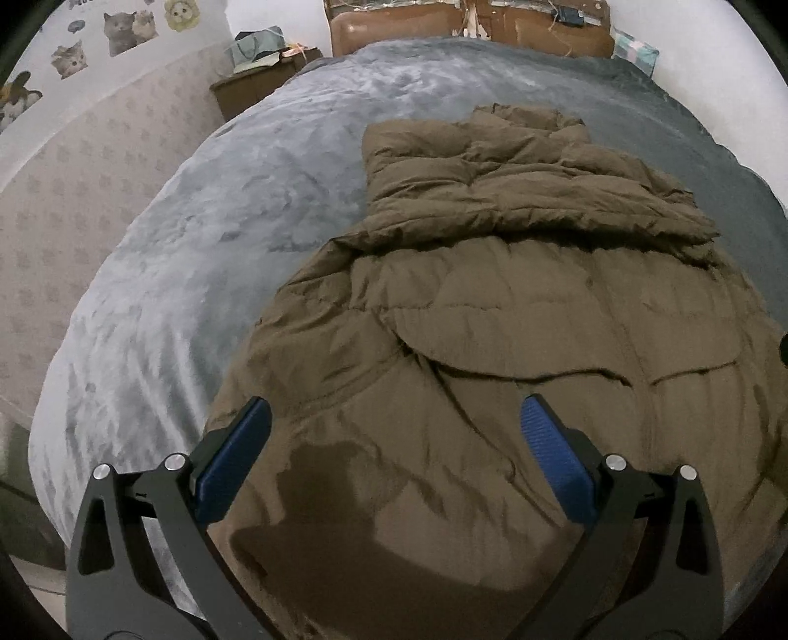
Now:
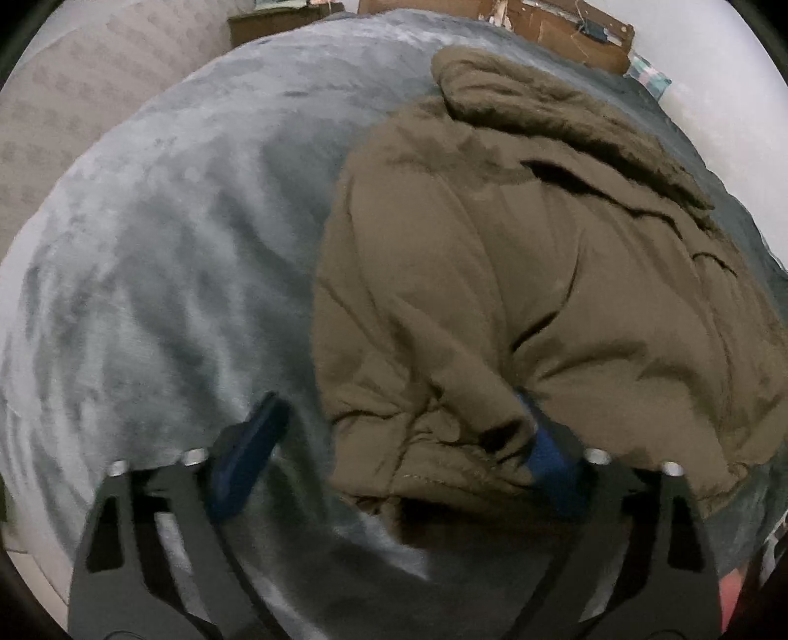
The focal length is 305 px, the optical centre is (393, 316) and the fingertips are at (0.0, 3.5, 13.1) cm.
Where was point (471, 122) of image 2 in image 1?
[376, 252]
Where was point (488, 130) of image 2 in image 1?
[397, 256]
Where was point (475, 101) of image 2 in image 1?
[379, 223]
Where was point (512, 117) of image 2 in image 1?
[425, 231]
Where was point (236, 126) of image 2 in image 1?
[176, 303]
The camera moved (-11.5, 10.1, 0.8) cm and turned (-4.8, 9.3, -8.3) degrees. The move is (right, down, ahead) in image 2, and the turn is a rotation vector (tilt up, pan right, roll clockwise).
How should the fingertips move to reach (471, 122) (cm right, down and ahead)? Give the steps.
In image 1: (376, 252)
Lens distortion: too large to triangulate
Depth by eye ≈ 23.1 cm
Right of the camera ≈ 7.1 cm
Down from the camera ≈ -17.8 cm
From the fingertips = (right, down, depth) − fingertips = (7.1, -17.8, 23.1) − (0.0, 3.5, 13.1) = (7.1, -21.3, 10.0) cm
Between the fingers? no
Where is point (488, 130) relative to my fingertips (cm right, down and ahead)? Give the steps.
In image 1: (397, 256)
Lens distortion: too large to triangulate
Depth by eye ≈ 22.5 cm
Right of the camera ≈ 8.4 cm
Down from the camera ≈ -16.5 cm
From the fingertips = (right, down, depth) − fingertips = (8.4, -16.5, 22.5) − (0.0, 3.5, 13.1) = (8.4, -20.0, 9.4) cm
Between the fingers? no
